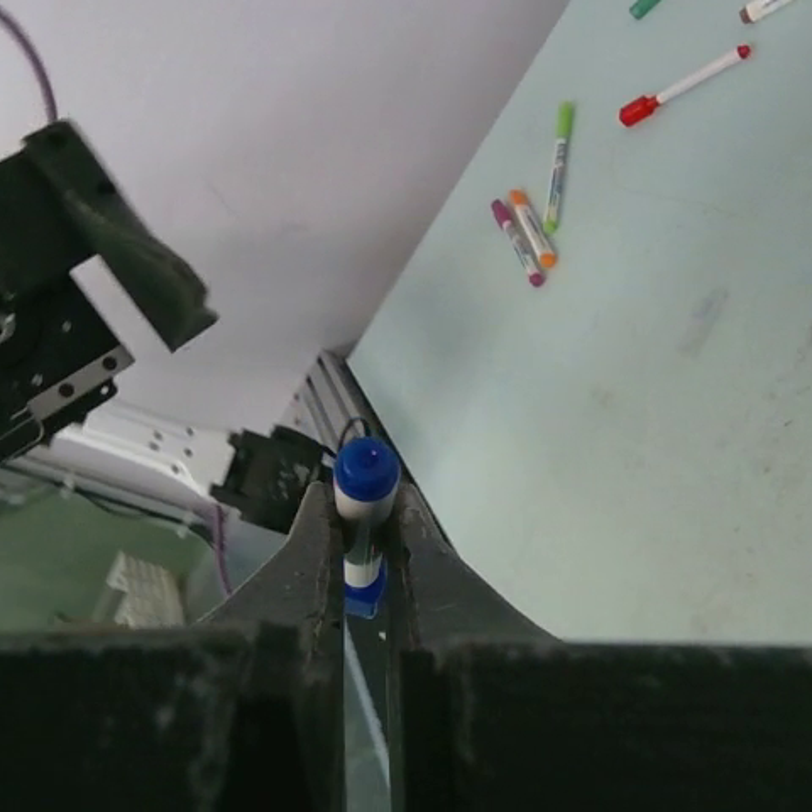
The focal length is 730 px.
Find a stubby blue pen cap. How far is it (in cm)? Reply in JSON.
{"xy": [367, 464], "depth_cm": 12.0}
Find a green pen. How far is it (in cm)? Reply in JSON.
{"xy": [567, 105], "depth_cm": 67.7}
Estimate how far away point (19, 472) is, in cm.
90.8
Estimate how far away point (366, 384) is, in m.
0.83
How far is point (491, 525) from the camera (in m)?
0.56
